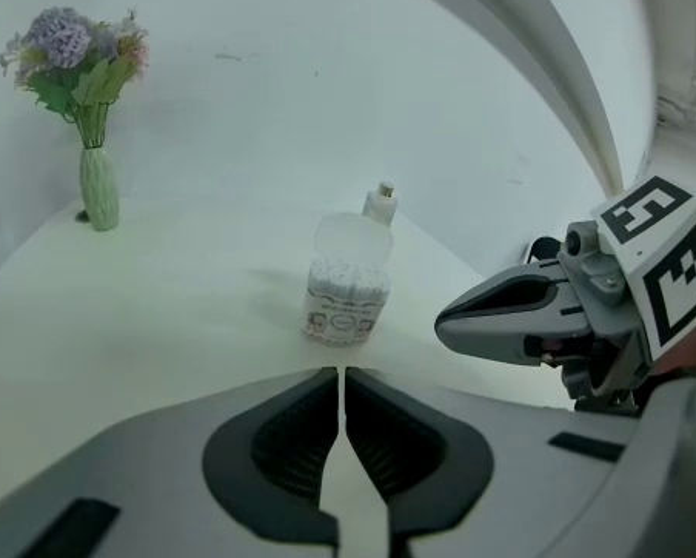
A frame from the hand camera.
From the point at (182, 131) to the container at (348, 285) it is 440 millimeters.
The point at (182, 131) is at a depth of 328 millimeters.
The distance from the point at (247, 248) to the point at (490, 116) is 799 millimeters.
